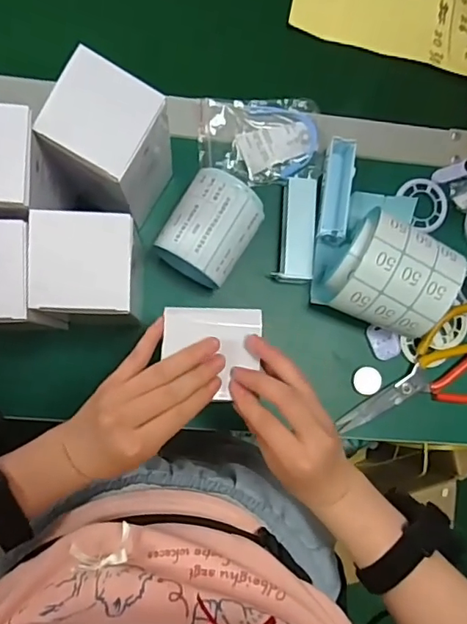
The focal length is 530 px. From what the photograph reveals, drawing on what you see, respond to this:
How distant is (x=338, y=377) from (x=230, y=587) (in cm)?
30.2

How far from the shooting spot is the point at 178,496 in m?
0.382

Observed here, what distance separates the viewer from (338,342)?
0.561 m

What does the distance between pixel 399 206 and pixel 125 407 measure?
371mm

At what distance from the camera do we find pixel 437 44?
60.9cm

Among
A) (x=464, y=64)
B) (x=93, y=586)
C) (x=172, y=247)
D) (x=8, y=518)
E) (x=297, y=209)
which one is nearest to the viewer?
(x=93, y=586)

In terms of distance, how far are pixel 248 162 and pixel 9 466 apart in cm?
37.3

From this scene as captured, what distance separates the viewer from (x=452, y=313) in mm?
569

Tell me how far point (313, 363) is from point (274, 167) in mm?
208

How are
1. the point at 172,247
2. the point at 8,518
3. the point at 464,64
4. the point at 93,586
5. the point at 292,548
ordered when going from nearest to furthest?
the point at 93,586 < the point at 8,518 < the point at 292,548 < the point at 172,247 < the point at 464,64

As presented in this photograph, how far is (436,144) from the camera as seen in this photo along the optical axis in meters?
0.612

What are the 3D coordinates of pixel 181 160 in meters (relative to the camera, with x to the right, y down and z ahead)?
(-0.053, -0.154, 0.565)

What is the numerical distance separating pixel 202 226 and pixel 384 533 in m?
0.298

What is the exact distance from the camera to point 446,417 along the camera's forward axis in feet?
1.876

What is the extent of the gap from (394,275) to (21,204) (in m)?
0.318

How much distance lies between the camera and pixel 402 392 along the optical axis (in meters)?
0.555

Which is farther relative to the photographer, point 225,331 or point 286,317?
point 286,317

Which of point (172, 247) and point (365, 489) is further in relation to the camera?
point (172, 247)

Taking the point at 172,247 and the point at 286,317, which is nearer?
the point at 172,247

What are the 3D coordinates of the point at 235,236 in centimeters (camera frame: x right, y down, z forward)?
(0.2, -6.8, 50.2)

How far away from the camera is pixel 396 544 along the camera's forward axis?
1.246 ft

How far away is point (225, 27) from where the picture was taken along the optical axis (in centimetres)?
82.7

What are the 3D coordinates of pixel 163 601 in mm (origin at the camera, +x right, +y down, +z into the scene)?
(-37, 153, 268)
